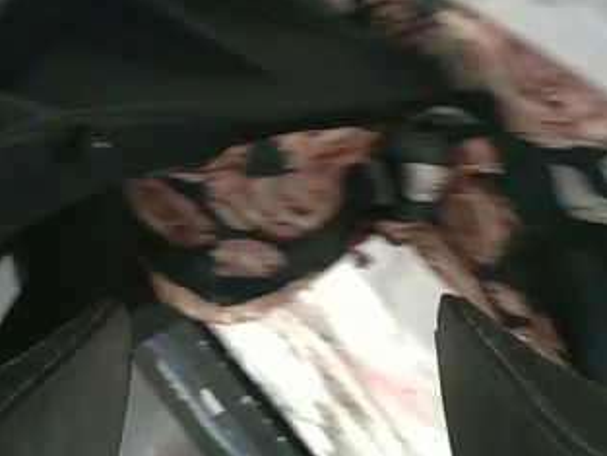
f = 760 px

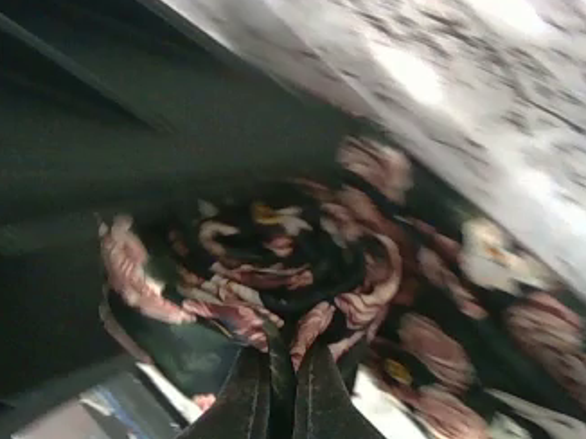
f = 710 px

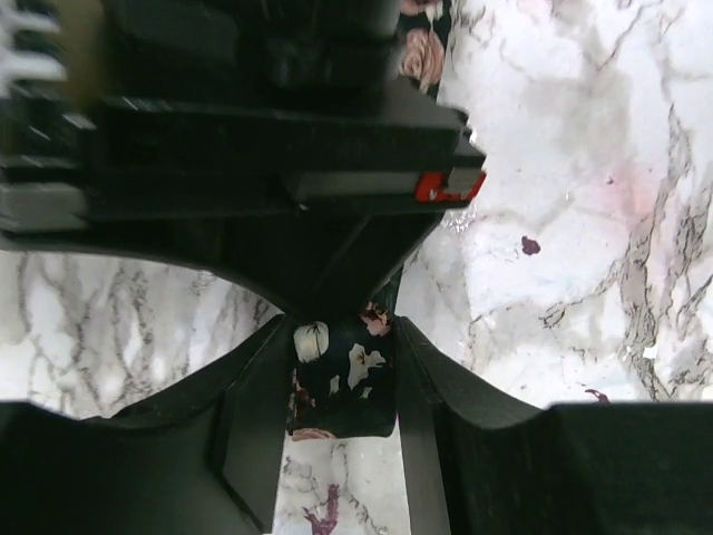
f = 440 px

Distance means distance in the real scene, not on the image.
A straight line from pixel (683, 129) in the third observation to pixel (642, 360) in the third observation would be 0.11 m long.
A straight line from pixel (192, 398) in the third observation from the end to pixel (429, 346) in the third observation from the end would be 0.24 m long.
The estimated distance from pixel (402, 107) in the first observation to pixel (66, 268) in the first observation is 0.08 m.
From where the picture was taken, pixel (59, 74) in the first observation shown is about 0.14 m away.
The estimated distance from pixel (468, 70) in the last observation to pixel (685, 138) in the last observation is 0.11 m.
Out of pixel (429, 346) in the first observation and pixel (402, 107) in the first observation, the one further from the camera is pixel (429, 346) in the first observation.
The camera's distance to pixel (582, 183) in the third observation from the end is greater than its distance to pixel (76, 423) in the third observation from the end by 0.04 m.
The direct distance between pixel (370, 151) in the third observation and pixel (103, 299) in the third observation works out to 0.14 m.
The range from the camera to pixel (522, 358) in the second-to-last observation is 0.14 m.
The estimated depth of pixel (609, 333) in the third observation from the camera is 0.20 m.
